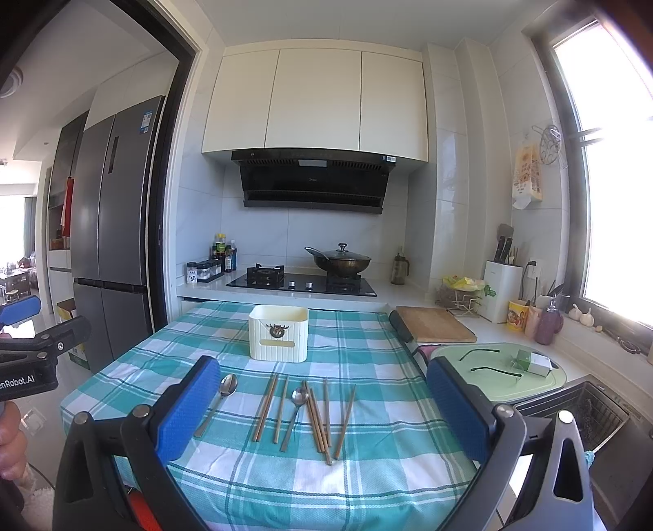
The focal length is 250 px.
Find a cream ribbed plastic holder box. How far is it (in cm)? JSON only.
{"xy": [277, 329], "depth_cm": 64.9}
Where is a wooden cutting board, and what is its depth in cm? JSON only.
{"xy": [429, 325], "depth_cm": 78.6}
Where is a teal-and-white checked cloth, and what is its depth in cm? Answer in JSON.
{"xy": [402, 471], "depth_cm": 31.1}
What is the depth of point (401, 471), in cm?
31.0
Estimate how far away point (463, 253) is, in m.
1.14
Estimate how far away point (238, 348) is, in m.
0.72
